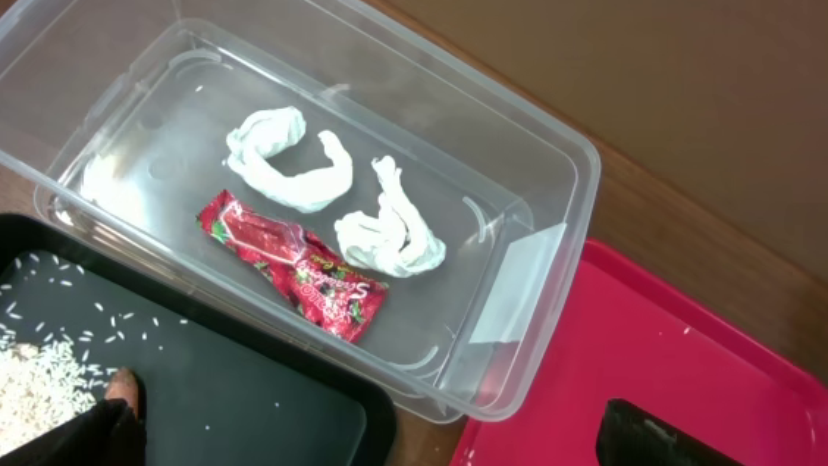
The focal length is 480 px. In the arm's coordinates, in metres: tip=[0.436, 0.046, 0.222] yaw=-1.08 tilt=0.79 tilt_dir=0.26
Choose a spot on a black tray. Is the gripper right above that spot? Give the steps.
Black tray: pixel (270, 424)
Going straight down, the gripper lands at: (288, 412)
Gap right in the image: about -0.011 m
Gap up in the image: about -0.008 m
Image right, in the arm's axes = (cos(yaw), sin(yaw)) = (cos(-1.08), sin(-1.08)) = (0.471, -0.882)
Image up, in the arm's axes = (-sin(yaw), cos(yaw)) = (0.882, 0.471)
Move = gap right * image right + gap up * image up = -0.011 * (0.471, -0.882) + (-0.008) * (0.882, 0.471) = (-0.012, 0.006) m
Goal = tip + move = (0.436, 0.046) + (-0.012, 0.006) = (0.424, 0.052) m
Distance to move = sqrt((-0.012)^2 + 0.006^2) = 0.013 m
Lined up (within 0.02 m)? 0.013 < 0.02, so yes
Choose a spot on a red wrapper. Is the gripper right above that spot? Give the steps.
Red wrapper: pixel (329, 291)
Going straight down, the gripper lands at: (288, 412)
Gap right in the image: about 0.022 m
Gap up in the image: about 0.078 m
Image right, in the arm's axes = (cos(yaw), sin(yaw)) = (cos(-1.08), sin(-1.08)) = (0.471, -0.882)
Image up, in the arm's axes = (-sin(yaw), cos(yaw)) = (0.882, 0.471)
Move = gap right * image right + gap up * image up = 0.022 * (0.471, -0.882) + 0.078 * (0.882, 0.471) = (0.079, 0.017) m
Goal = tip + move = (0.436, 0.046) + (0.079, 0.017) = (0.515, 0.063) m
Distance to move = sqrt(0.079^2 + 0.017^2) = 0.081 m
Lined up (within 0.02 m)? 0.081 >= 0.02, so no
